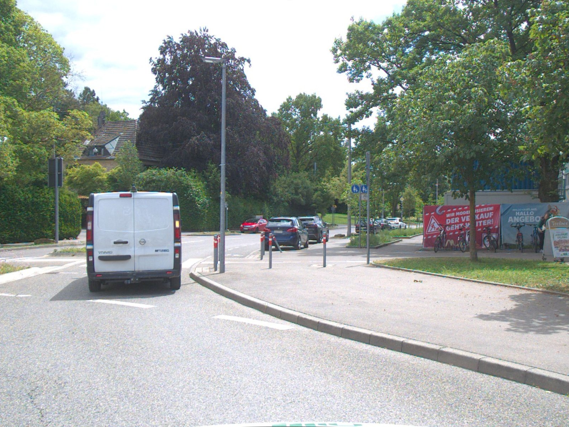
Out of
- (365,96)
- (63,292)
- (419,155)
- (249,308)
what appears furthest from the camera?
(365,96)

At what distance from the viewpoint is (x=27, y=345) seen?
6844mm

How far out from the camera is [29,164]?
101 feet

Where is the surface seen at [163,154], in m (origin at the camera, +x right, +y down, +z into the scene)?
(-13.84, -6.40, 65.37)

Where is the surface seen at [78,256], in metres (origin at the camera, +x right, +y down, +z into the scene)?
(-7.85, 1.54, 21.86)

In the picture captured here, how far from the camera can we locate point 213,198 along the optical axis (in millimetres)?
57827

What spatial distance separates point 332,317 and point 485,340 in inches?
83.9

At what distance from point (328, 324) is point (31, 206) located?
30.2m

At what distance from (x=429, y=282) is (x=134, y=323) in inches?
235

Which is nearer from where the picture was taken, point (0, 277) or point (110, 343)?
point (110, 343)

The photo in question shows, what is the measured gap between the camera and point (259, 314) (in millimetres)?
8901

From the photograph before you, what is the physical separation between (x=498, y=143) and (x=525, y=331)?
37.8 ft

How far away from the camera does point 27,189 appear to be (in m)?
33.5

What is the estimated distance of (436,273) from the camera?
42.2 feet

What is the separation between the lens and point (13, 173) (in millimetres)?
27312

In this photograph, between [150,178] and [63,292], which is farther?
[150,178]

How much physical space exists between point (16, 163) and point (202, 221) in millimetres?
25285

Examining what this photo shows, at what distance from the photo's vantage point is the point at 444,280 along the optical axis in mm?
11682

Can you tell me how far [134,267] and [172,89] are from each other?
191 feet

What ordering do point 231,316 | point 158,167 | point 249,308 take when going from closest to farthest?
point 231,316 → point 249,308 → point 158,167

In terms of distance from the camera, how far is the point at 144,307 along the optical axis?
9.66 metres

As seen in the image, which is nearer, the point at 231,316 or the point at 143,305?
the point at 231,316

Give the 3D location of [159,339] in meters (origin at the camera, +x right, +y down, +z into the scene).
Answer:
(-1.54, 1.48, 7.08)
